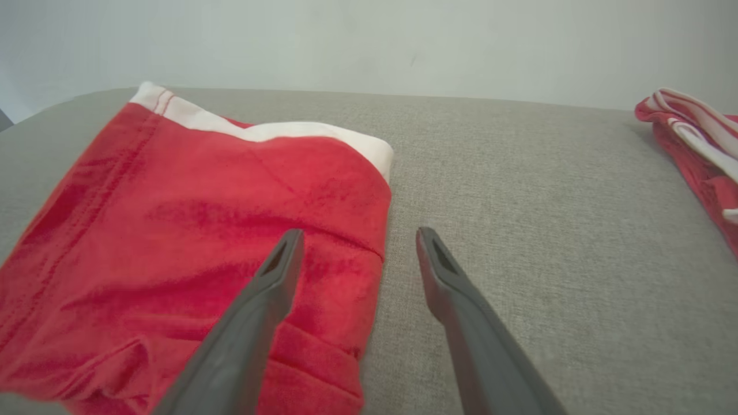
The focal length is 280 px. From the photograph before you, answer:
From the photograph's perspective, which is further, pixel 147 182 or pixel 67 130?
pixel 67 130

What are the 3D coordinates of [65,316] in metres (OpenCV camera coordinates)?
(-0.117, 0.035, 0.103)

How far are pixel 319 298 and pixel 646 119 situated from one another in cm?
29.7

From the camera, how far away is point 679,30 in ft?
1.134

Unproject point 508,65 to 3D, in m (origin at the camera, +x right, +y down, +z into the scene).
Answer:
(0.210, -0.246, 0.427)

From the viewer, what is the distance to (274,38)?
1.572 ft

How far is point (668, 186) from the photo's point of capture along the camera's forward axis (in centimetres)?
16.9

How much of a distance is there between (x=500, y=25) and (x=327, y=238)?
44.8 centimetres

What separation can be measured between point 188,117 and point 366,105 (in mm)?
176

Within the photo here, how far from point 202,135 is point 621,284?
22.1 cm

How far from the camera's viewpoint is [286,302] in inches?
3.48

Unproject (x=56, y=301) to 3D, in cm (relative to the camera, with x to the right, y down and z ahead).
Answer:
(-12.3, 2.9, 10.5)

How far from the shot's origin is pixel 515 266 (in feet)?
0.465

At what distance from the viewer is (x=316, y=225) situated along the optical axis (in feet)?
0.403

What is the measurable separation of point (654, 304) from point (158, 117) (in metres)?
0.262

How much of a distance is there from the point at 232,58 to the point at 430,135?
0.478m

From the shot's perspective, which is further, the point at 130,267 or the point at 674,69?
the point at 674,69

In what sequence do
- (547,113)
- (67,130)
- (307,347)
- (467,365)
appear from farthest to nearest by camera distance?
(67,130) → (547,113) → (307,347) → (467,365)

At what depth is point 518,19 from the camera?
38.7 centimetres

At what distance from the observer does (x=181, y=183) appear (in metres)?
0.132

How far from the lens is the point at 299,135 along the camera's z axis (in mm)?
143

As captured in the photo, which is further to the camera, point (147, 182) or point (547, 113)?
point (547, 113)

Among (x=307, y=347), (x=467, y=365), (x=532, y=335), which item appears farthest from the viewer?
(x=532, y=335)
